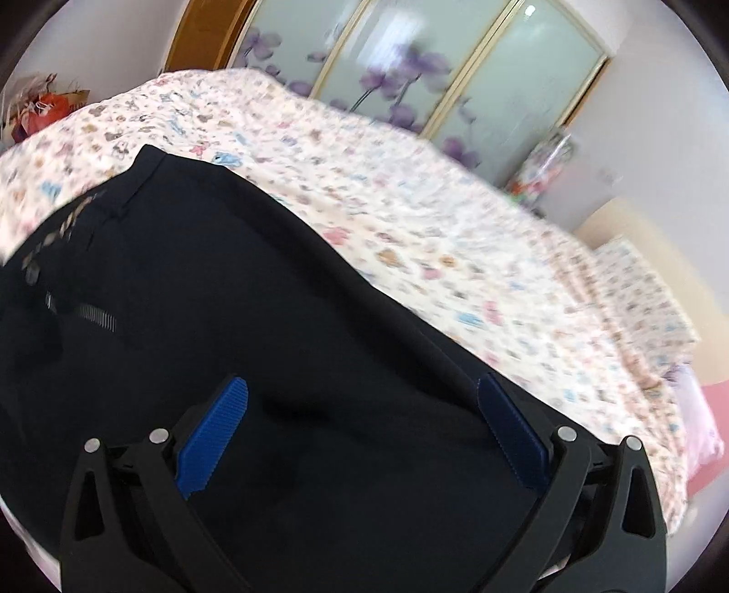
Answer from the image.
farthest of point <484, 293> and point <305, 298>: point <484, 293>
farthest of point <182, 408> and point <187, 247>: point <187, 247>
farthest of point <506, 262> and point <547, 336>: point <506, 262>
